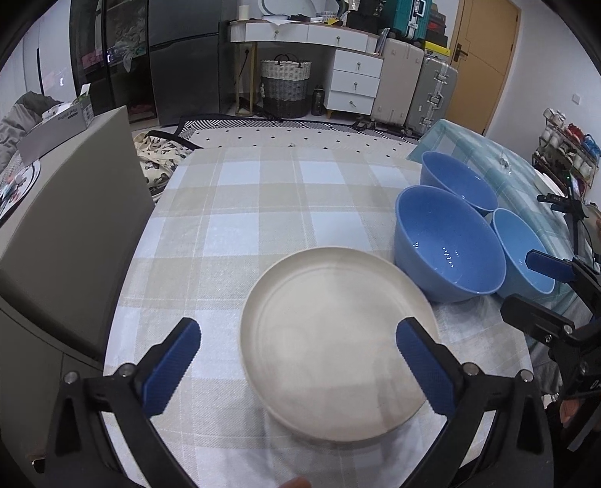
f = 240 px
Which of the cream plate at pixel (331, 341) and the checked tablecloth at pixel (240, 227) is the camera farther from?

the checked tablecloth

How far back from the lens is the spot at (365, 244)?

309 mm

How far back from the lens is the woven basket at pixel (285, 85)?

1282 mm

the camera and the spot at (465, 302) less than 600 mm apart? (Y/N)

Y

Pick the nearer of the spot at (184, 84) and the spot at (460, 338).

the spot at (460, 338)

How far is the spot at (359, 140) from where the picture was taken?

1334 mm

